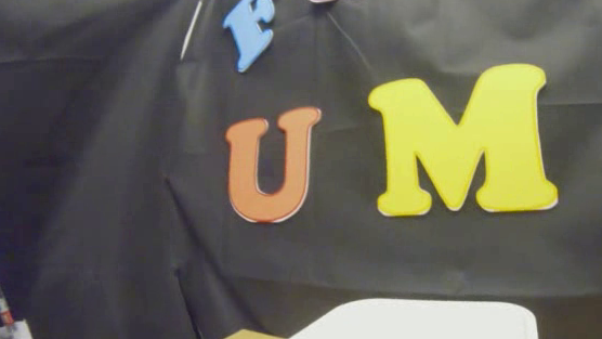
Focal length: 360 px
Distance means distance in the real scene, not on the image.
How far would I have to move to get from pixel 486,91 to pixel 323,305 in a straight line? Answer: approx. 25 inches
Distance between pixel 515,3 and pixel 512,223 please Answer: approx. 20 inches
Compute the depth of pixel 481,239 in camera coordinates. Answer: approx. 21 inches
Quick one: depth of pixel 570,127? Answer: approx. 18 inches
Is pixel 515,3 out past 40 inches from the camera? Answer: nope
Give the depth of pixel 411,161 relative to the camera. Answer: approx. 25 inches
Which is farther out, pixel 323,305 or pixel 486,91? Answer: pixel 323,305
